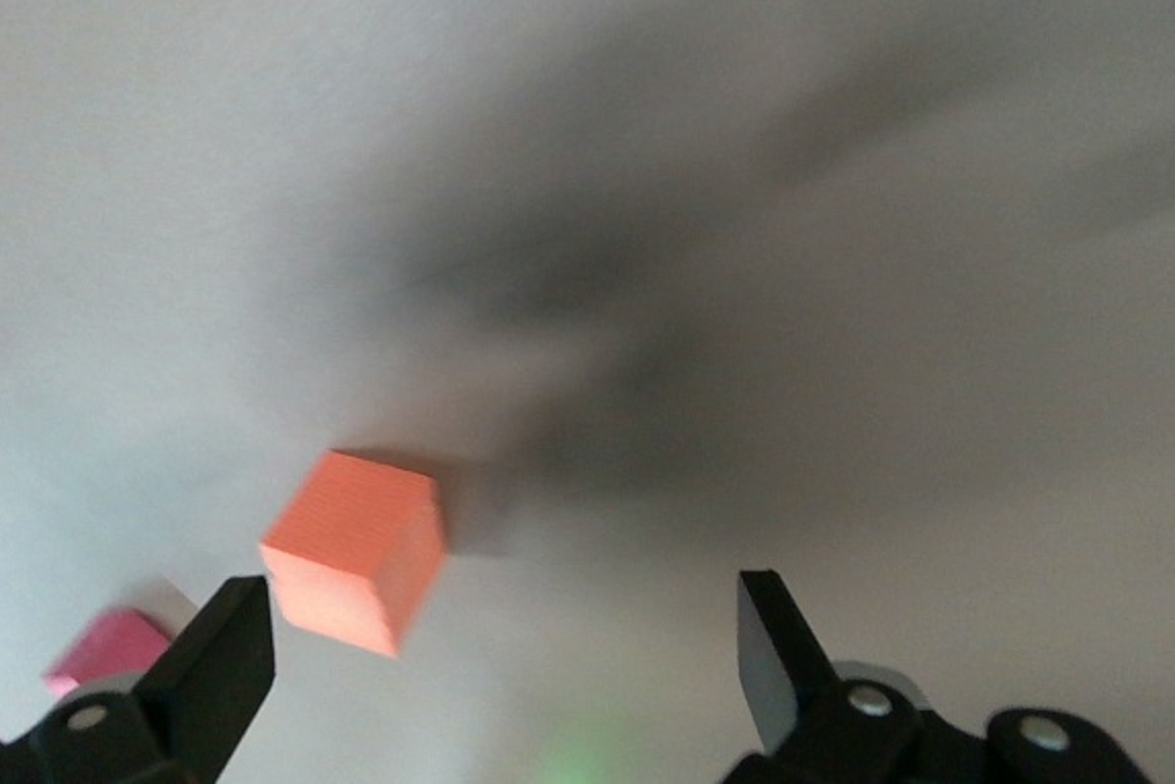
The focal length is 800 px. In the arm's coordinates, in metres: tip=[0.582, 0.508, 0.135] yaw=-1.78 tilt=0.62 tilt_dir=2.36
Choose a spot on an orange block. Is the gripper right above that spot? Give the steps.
Orange block: at (355, 549)
Where the gripper would land: (665, 254)
Gap right in the image ≈ -0.120 m
Gap up in the image ≈ -0.157 m
Image right, in the arm's axes = (cos(yaw), sin(yaw)) = (cos(-1.78), sin(-1.78)) = (-0.208, -0.978)
Image up, in the arm's axes = (-sin(yaw), cos(yaw)) = (0.978, -0.208)
Move = gap right × image right + gap up × image up = -0.120 × (-0.208, -0.978) + (-0.157) × (0.978, -0.208) = (-0.129, 0.150) m
Goal = tip + move = (0.582, 0.508) + (-0.129, 0.150) = (0.453, 0.658) m
Length of the move = √((-0.129)² + 0.150²) = 0.198 m
Lined up (within 0.02 m)? 0.198 ≥ 0.02, so no
